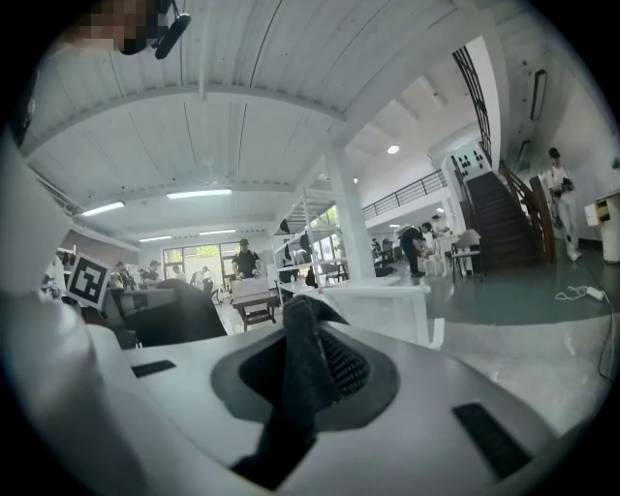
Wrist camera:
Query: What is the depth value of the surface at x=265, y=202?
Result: 12.9 feet.
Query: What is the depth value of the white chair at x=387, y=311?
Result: 1.7 feet.
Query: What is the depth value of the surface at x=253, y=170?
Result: 8.1 feet.
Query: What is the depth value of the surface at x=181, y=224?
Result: 11.7 feet.
